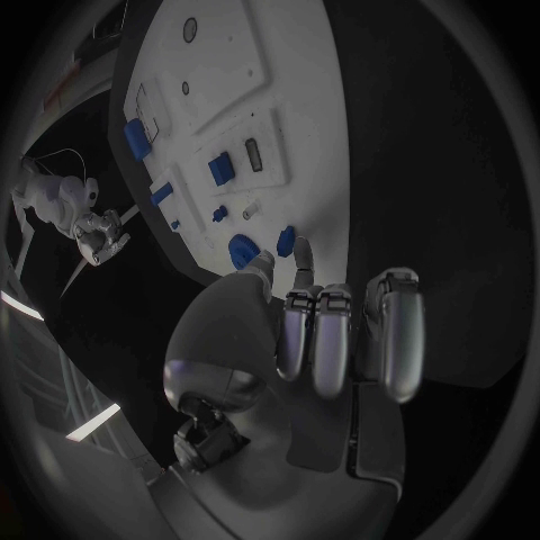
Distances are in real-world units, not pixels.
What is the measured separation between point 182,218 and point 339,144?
27.5 centimetres

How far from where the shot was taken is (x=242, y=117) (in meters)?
0.106

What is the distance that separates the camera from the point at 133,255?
42.65 inches

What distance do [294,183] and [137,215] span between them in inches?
66.62

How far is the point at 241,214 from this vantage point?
0.611 ft

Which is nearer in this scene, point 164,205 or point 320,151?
point 320,151

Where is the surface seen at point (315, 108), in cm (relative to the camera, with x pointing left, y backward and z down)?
(-2.9, -7.9, -8.7)

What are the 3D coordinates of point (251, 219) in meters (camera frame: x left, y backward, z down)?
(0.025, -0.183, -0.049)

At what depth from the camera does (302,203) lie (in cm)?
13.2

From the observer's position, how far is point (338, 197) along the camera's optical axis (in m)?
0.110

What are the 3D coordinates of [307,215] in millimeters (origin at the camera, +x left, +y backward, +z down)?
(-33, -137, -41)

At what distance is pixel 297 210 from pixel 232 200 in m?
0.087

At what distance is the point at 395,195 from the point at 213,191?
0.189 meters

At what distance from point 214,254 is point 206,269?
103 mm

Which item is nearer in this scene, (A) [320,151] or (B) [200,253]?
(A) [320,151]

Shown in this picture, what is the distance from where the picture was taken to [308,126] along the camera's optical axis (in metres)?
0.089

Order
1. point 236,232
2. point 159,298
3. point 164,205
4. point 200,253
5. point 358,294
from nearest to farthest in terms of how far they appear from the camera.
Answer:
point 358,294
point 236,232
point 164,205
point 200,253
point 159,298

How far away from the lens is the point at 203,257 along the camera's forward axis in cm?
35.1

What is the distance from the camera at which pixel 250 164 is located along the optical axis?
4.95 inches

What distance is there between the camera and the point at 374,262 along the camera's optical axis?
0.427 feet

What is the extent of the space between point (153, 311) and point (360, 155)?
152.0 centimetres

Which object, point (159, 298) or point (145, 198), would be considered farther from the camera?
point (159, 298)

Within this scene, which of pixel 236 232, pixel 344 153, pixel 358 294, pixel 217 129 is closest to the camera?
pixel 344 153
